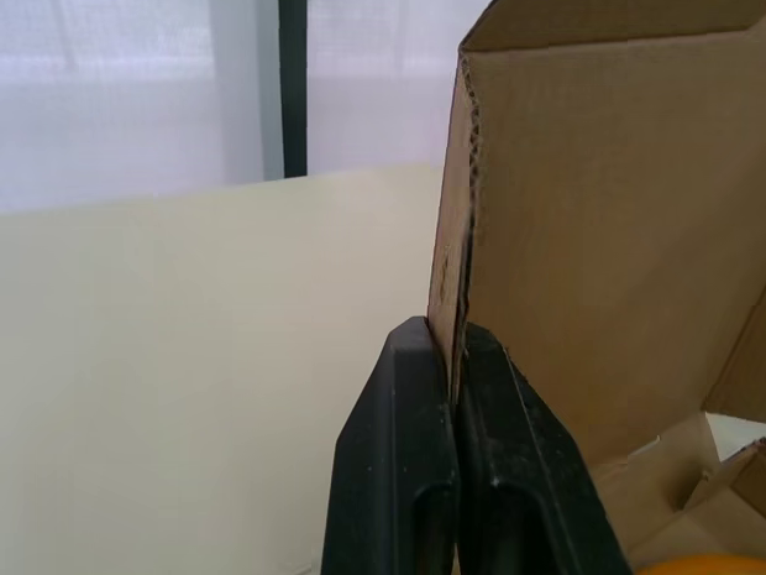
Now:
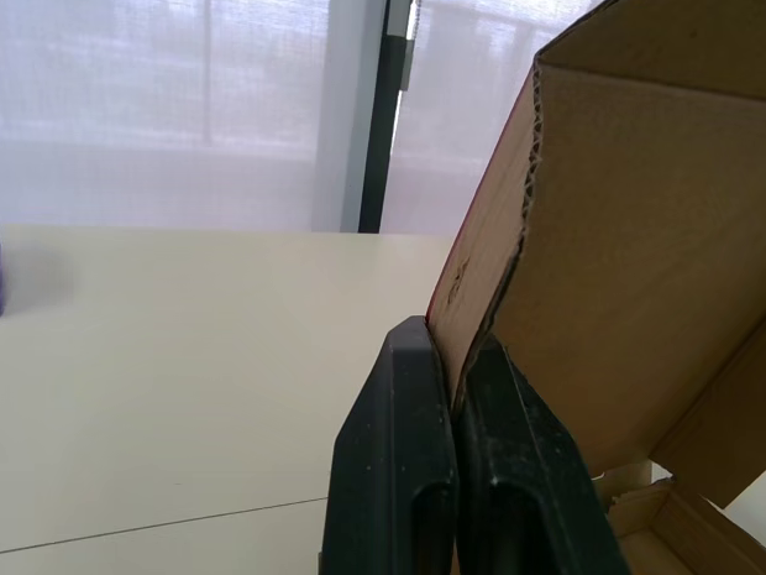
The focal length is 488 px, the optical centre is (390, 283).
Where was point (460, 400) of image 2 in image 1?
on the gripper
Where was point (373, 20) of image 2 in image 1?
out of view
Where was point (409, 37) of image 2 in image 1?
out of view
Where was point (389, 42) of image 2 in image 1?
out of view
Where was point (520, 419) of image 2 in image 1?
on the gripper
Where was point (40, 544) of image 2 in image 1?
out of view
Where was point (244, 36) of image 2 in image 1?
out of view
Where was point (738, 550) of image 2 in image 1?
out of view
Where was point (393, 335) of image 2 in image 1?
on the gripper
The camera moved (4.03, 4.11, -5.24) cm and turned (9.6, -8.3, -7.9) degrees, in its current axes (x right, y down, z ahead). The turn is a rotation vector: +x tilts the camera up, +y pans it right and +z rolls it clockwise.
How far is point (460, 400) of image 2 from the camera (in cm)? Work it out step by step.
Match in image 1: it moves with the camera, so can't triangulate
Depth ≈ 6.7 cm
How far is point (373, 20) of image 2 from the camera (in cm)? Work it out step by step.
Match in image 1: out of view, so can't triangulate
Depth ≈ 71.5 cm
